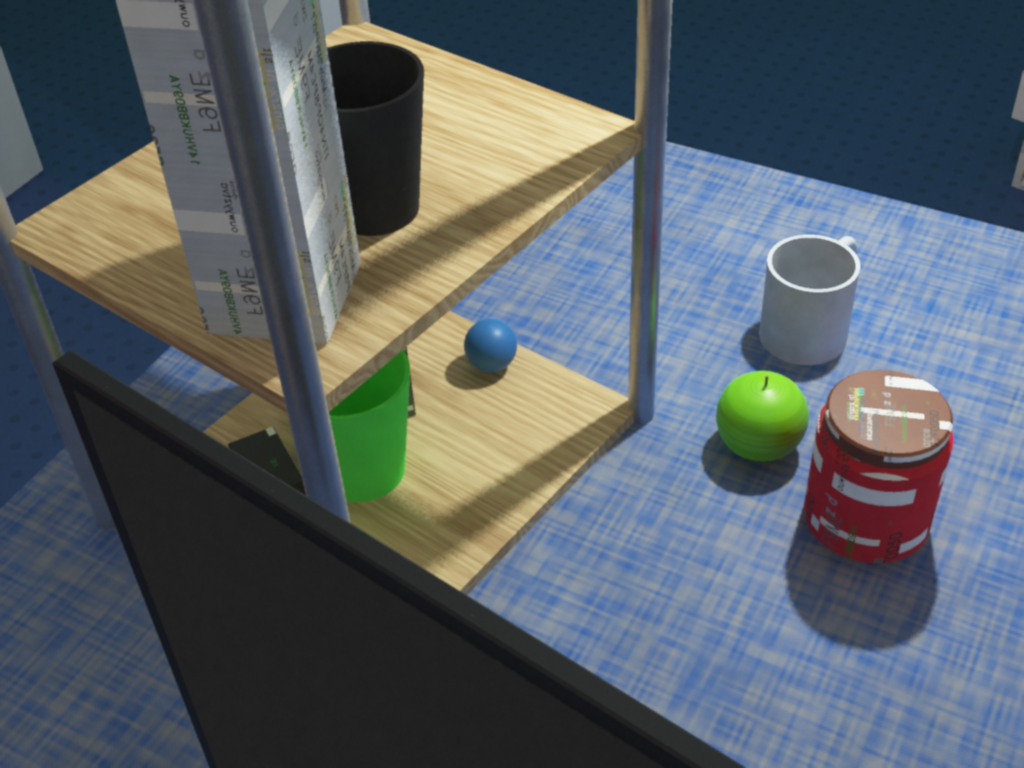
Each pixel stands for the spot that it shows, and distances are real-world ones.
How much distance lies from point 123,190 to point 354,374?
9.31 inches

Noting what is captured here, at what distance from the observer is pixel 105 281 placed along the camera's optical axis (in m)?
0.763

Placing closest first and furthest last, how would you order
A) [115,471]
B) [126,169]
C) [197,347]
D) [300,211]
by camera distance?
[115,471] → [300,211] → [197,347] → [126,169]

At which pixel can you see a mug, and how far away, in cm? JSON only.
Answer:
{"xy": [805, 312], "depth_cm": 103.2}

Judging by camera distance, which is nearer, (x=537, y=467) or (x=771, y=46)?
(x=537, y=467)

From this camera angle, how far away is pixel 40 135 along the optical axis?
2.923 meters

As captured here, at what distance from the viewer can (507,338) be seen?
1.038 meters

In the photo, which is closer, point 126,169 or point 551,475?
point 126,169

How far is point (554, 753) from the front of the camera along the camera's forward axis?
37.7 centimetres

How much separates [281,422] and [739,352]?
1.229 ft

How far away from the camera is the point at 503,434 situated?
1.011 m

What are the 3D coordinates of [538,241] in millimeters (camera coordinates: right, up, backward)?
(24, 130, -1202)

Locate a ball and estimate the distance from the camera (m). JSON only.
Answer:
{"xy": [490, 345], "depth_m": 1.032}

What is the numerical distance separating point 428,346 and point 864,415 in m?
0.375

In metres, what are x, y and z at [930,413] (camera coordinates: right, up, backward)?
(0.276, -0.019, -0.870)

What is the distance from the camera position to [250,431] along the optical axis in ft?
3.365

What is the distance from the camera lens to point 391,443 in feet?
3.060

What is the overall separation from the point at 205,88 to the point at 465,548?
0.423 m

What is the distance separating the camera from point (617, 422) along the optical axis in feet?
3.331
